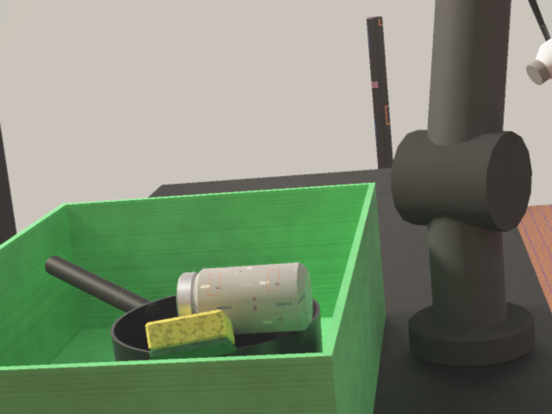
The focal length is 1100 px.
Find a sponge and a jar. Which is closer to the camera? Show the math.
Sponge: pixel (191, 336), depth ≈ 85.5 cm
Jar: pixel (250, 296), depth ≈ 95.6 cm
Comparison: 85.5 < 95.6
Closer to the camera: sponge
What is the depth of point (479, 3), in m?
1.158
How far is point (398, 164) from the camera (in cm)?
119.1
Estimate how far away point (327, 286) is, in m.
1.370
